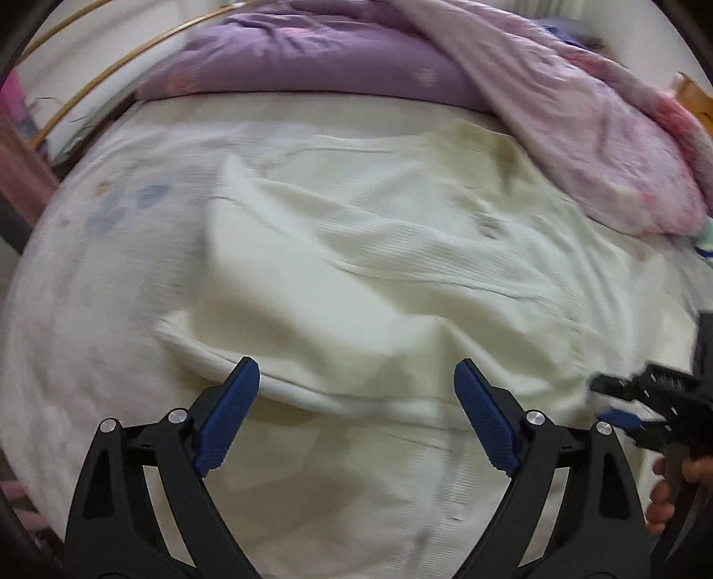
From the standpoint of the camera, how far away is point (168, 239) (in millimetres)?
252

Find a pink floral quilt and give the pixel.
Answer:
[601, 134]

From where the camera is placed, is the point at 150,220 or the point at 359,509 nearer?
the point at 359,509

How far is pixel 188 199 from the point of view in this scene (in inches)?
10.87

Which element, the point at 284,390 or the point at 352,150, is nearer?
the point at 284,390

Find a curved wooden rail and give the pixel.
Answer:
[89,89]

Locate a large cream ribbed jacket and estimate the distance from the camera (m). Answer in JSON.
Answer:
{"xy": [379, 250], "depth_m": 0.244}

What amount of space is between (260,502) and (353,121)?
453mm

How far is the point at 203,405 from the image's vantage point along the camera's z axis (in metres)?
0.076

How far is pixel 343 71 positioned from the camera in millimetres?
355

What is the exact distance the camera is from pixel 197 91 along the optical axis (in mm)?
398

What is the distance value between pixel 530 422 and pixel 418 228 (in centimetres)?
21.6

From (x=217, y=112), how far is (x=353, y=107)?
0.808 ft

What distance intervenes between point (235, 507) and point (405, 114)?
516 millimetres

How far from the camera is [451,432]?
18.1 cm

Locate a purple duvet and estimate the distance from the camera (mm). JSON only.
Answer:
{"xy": [338, 67], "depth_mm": 351}

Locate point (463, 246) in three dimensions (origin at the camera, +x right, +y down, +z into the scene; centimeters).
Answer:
(10.3, -3.9, 24.9)

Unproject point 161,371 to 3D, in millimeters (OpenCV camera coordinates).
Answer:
(-178, 77, 194)

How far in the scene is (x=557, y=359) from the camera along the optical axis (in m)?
0.204

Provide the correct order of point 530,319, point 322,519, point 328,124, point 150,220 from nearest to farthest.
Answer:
1. point 322,519
2. point 530,319
3. point 150,220
4. point 328,124

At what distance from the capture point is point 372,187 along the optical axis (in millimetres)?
283
